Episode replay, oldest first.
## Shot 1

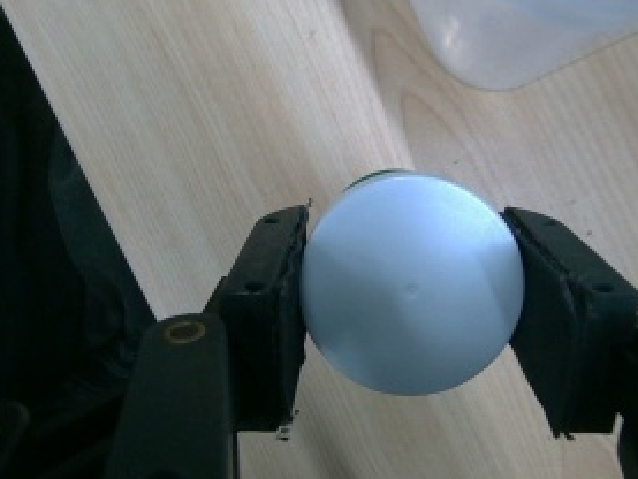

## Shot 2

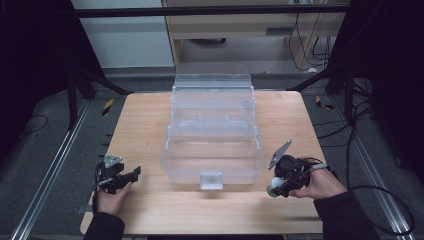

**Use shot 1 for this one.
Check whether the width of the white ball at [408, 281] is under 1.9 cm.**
No.

